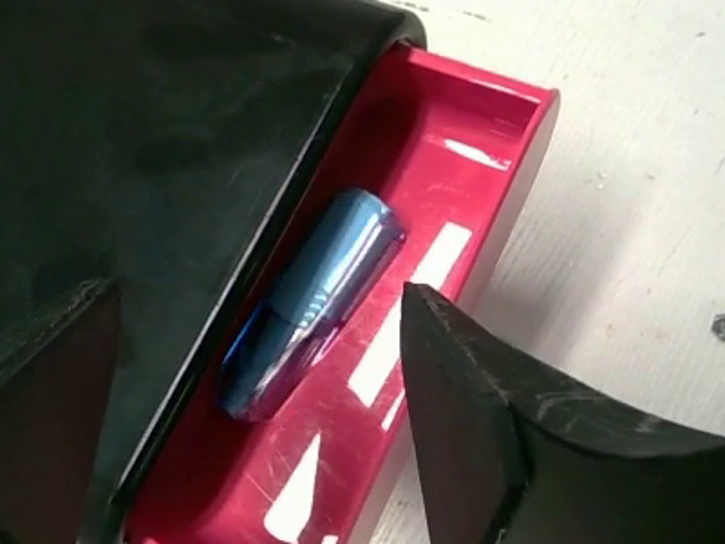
Prompt: How far do I shift left or right to line up with the black box at (24,158)? Round it.
Response: The horizontal offset in the image from the tool tip to the black box at (24,158) is 8 centimeters left.

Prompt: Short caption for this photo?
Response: Gripper over an open drawer

Prompt: Is the pointing axis of your fingers within 4 centimeters of the point at (467,167)? Reply YES or NO.
Response: NO

Prompt: Align with the stubby blue marker at (310,306): left or right?
Response: The stubby blue marker at (310,306) is positioned to the gripper's right.

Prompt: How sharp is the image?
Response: It's a bit soft and grainy, without crisp fine detail.

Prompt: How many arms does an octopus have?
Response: An octopus has eight arms.

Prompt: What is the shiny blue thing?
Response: It's a short, smooth cylinder that looks like a stubby marker or a capped tube.

Prompt: What advance is still needed to bring the fingertips level with the stubby blue marker at (310,306)? Round it.
Response: The fingertips would come level with the stubby blue marker at (310,306) after a forward move of 4 centimeters.

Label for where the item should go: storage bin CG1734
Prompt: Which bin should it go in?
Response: CG1734

